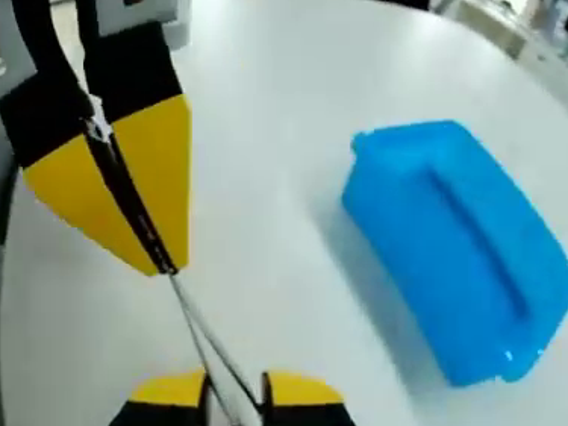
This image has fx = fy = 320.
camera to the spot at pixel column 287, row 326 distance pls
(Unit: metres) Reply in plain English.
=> The camera is 0.166 meters from the spot at pixel column 287, row 326.
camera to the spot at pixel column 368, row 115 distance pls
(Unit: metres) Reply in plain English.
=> The camera is 0.308 meters from the spot at pixel column 368, row 115.
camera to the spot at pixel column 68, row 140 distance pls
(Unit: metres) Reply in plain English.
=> The camera is 0.069 meters from the spot at pixel column 68, row 140.
